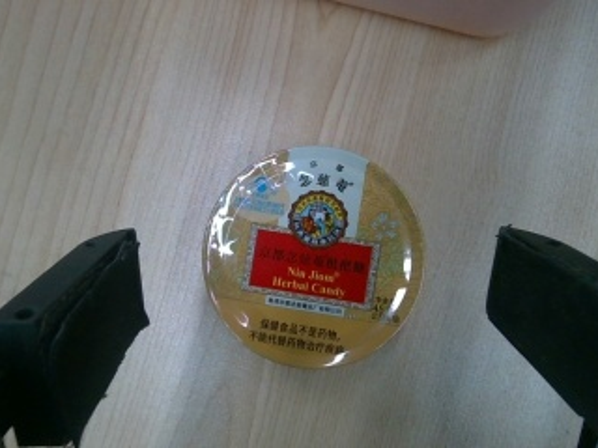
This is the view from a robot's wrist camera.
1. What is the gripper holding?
Nothing
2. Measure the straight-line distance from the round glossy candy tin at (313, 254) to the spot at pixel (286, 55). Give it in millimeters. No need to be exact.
Approx. 78mm
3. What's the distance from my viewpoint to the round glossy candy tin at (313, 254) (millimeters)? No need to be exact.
Approx. 127mm
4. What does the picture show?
A round gold tin of Nin Jiom Herbal Candy lies on a light wood-grain surface between two black gripper fingers.
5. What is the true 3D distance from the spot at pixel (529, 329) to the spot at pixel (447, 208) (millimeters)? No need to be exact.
Approx. 71mm
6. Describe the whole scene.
A shiny round tin with a gold, red and pale blue lid sits near the middle of a light wood-grain surface. Black gripper fingers reach in from the left and right edges without touching it. Part of a pale pink object is visible at the top edge.
